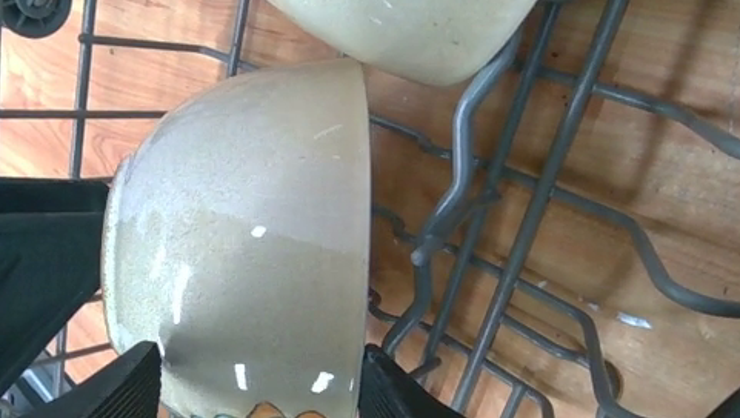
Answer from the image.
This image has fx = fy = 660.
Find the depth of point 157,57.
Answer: About 32.1 centimeters.
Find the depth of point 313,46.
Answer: About 25.4 centimeters.
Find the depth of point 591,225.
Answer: About 19.1 centimeters.
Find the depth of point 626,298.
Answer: About 18.6 centimeters.
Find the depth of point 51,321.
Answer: About 17.9 centimeters.
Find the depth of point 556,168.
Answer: About 19.2 centimeters.
